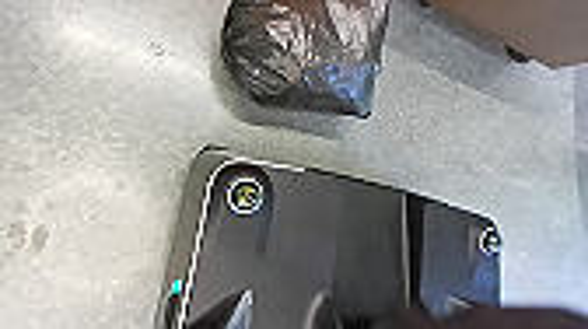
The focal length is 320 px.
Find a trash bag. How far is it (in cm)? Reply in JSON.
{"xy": [306, 64], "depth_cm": 62.3}
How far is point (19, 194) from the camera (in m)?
0.63
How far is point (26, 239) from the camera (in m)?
0.64
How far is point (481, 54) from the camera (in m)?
1.13
